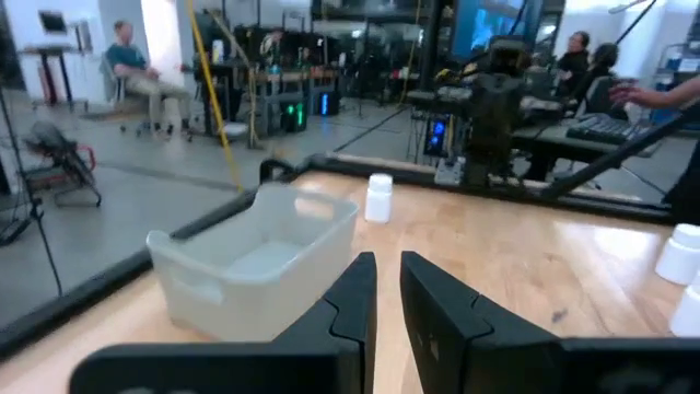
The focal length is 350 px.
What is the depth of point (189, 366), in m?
0.035
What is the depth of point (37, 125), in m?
2.587
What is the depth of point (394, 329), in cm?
34.0
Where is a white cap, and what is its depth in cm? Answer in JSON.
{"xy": [380, 180], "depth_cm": 56.0}
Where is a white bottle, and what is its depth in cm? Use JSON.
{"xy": [377, 204], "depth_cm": 55.9}
